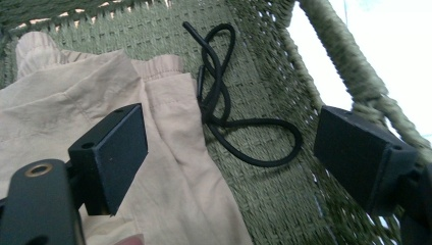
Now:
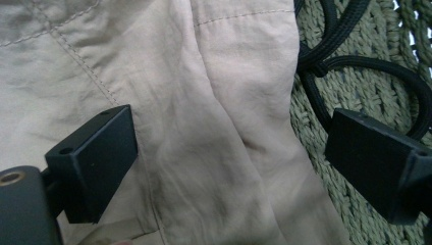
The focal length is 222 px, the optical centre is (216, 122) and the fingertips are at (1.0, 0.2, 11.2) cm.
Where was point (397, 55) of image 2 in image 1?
[276, 112]
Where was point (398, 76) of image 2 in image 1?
[275, 123]
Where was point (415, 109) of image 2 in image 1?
[291, 141]
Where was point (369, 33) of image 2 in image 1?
[259, 101]
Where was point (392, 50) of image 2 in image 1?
[273, 109]
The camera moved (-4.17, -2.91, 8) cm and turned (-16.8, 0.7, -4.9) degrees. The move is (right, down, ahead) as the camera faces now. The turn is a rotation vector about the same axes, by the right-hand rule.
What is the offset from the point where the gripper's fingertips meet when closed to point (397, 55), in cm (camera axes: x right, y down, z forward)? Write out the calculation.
In image 1: (276, 112)
Lens distortion: small
With the camera's turn undone = (276, 112) rotated by (16.8, -0.7, 4.9) degrees = (280, 50)
Shift in x = 280 - 397 = -117 px
Pixels from centre = 280 - 216 = 64 px
Depth = (focal length · move right - pixels from centre · move ahead) / shift = (222 · (-4.17) - 64 · 8) / (-117) = (-925.74 - 512) / (-117) = -1437.74 / (-117) = 12.3 cm
Right of the camera ≈ 10.2 cm
Down from the camera ≈ -3.8 cm
From the fingertips = (right, down, depth) - fingertips = (10.2, -3.8, 12.3) - (1.0, 0.2, 11.2) = (9.2, -4.0, 1.1) cm
Is that point where the fingertips would close? no
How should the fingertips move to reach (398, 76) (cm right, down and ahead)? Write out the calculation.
In image 1: (275, 123)
Lens distortion: small
With the camera's turn undone = (275, 123) rotated by (16.8, -0.7, 4.9) degrees = (277, 62)
Shift in x = 277 - 398 = -121 px
Pixels from centre = 277 - 216 = 61 px
Depth = (focal length · move right - pixels from centre · move ahead) / shift = (222 · (-4.17) - 61 · 8) / (-121) = (-925.74 - 488) / (-121) = -1413.74 / (-121) = 11.7 cm
Right of the camera ≈ 9.8 cm
Down from the camera ≈ -2.5 cm
From the fingertips = (right, down, depth) - fingertips = (9.8, -2.5, 11.7) - (1.0, 0.2, 11.2) = (8.8, -2.7, 0.5) cm
Is that point where the fingertips would close? no
